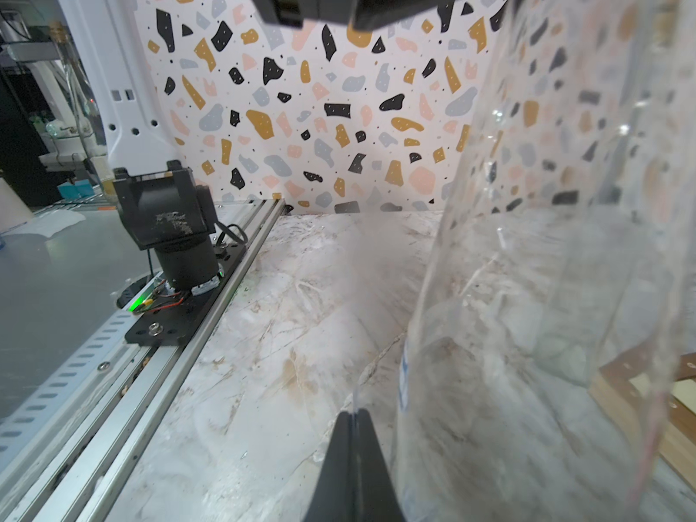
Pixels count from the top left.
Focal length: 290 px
Query: In terms of distance to the camera, which is greater: point (320, 502) or point (108, 447)? Reply in plain English.
Result: I think point (108, 447).
Query: Kindly provide the distance between point (358, 294) and point (108, 447). Reply in plain English.
Result: I'd say 26.2 cm.
Query: Is point (303, 346) further back in the scene than point (322, 71)? True or false?
Result: false
